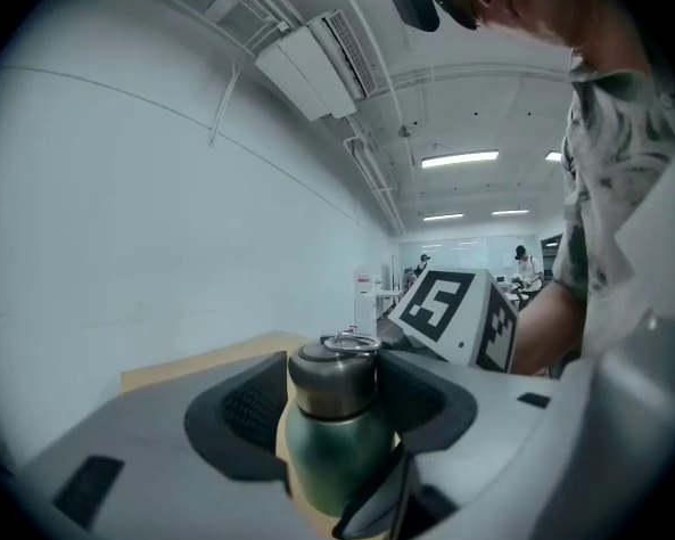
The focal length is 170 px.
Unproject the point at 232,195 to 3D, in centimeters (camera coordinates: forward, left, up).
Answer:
(104.5, 74.4, 52.9)

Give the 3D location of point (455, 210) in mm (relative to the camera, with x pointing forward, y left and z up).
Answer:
(5393, -4344, 2162)

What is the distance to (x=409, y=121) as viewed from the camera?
2.30 m

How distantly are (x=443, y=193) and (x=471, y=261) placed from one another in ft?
8.39

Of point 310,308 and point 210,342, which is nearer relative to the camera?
point 210,342

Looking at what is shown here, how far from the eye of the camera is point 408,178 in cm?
432.2

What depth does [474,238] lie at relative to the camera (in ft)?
16.95

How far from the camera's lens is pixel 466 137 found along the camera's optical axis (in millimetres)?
2394

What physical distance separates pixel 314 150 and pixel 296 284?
1.82 meters

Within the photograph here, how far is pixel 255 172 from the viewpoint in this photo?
1.22 metres

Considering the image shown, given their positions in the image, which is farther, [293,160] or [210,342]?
[293,160]

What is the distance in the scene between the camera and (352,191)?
3.19 m

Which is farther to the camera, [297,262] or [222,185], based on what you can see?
[297,262]

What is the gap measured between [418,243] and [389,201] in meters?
2.99

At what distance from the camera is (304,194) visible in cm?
181.6

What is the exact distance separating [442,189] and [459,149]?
82.19 inches

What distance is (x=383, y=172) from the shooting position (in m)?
2.83
